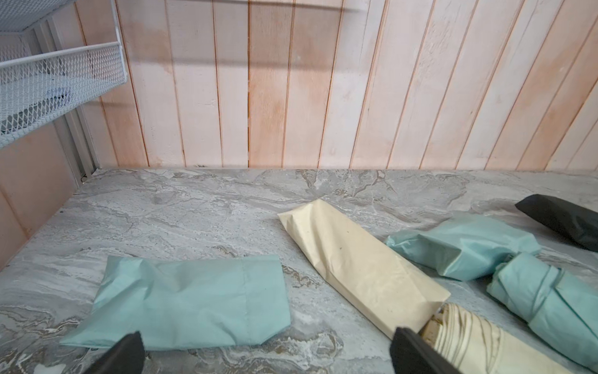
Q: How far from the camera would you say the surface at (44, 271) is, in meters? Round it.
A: About 0.23 meters.
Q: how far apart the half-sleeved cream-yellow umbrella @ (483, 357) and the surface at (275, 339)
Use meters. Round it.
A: About 0.14 meters.
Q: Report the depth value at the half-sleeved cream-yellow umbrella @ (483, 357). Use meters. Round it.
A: About 0.18 meters.
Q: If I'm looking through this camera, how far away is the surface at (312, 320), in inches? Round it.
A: About 9 inches.
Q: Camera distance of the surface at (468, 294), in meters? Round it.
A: About 0.28 meters.
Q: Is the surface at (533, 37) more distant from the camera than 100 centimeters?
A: Nope.
